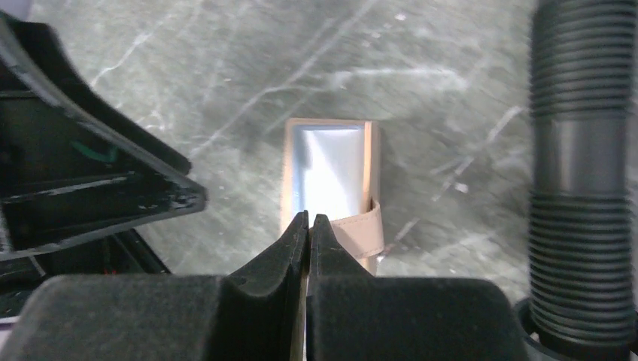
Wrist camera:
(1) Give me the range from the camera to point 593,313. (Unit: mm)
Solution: 161 millimeters
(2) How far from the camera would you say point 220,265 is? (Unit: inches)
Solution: 12.5 inches
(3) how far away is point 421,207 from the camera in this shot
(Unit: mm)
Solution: 238 millimeters
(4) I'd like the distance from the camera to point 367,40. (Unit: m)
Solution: 0.242 meters
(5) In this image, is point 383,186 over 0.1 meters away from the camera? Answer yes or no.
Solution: Yes
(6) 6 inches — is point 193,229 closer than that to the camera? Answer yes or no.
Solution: No
